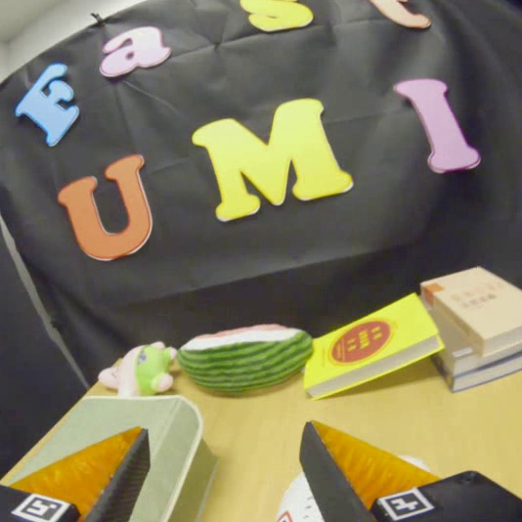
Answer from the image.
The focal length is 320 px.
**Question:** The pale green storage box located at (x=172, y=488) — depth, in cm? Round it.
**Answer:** 31 cm

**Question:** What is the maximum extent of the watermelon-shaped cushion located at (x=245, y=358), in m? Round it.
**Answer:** 0.28 m

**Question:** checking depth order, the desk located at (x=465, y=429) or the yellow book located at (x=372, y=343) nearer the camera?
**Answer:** The desk

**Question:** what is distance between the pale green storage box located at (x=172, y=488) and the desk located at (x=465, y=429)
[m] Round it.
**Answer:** 0.45 m

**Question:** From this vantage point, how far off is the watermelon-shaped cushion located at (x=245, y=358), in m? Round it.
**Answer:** 0.61 m

